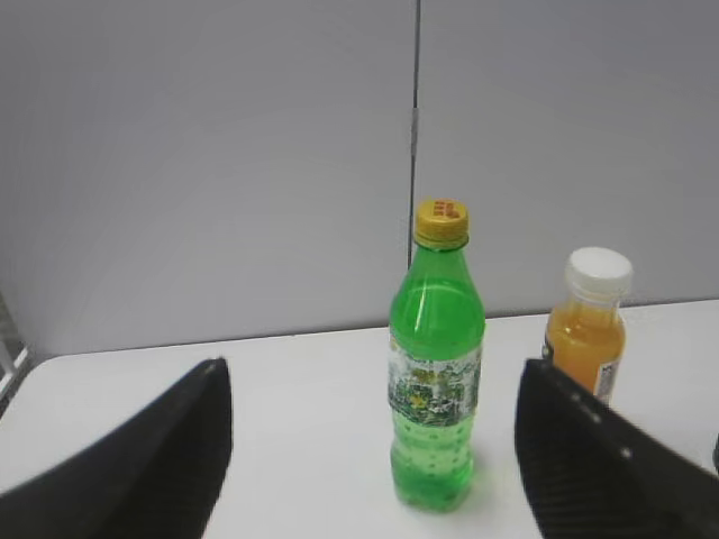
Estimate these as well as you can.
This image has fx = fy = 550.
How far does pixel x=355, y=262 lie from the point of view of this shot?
It's 57.5 cm away.

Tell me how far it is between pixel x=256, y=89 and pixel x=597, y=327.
Estimated: 32.9 cm.

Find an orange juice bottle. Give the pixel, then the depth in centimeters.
x=586, y=325, 38.2 cm

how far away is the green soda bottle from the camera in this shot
That's 34.5 cm.

